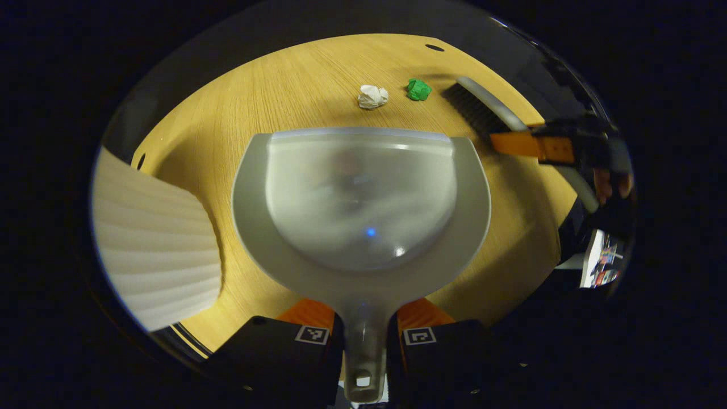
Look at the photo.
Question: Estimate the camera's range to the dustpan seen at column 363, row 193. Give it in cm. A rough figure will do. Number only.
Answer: 14

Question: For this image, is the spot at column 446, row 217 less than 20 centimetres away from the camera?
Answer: Yep

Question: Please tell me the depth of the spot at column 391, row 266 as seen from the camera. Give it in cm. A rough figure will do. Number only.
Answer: 13

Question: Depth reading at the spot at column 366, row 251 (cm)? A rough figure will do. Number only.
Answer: 13

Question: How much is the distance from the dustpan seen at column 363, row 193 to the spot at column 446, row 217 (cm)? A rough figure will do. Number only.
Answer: 7

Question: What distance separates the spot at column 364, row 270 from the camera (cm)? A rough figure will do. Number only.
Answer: 13

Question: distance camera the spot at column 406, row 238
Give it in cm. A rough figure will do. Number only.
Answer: 14

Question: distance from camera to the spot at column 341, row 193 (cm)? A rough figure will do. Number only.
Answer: 14

